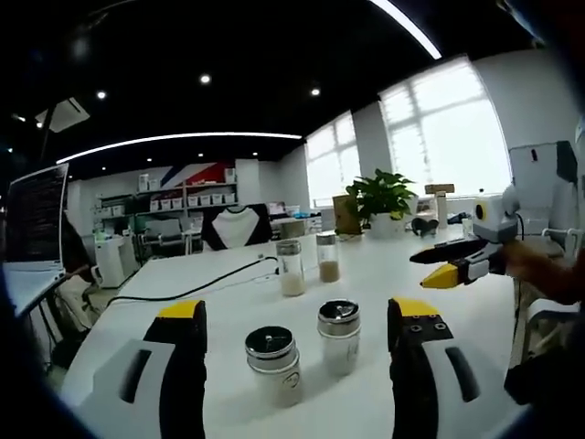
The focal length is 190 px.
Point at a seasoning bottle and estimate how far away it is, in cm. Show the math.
Pixel: (291, 276)
Opposite edges: (279, 269), (302, 266)
Size in the image = √((302 - 279)² + (269 - 266)²) = 23 px
True size ≈ 5.0 cm
Depth = focal length × true size / size in the image = 190 × 5.0 / 23 = 41.3 cm
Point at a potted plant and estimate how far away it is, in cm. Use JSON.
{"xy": [382, 197], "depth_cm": 93.6}
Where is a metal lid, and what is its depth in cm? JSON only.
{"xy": [269, 342], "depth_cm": 13.3}
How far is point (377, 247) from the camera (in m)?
0.768
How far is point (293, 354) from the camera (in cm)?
13.3
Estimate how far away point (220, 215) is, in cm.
122.3
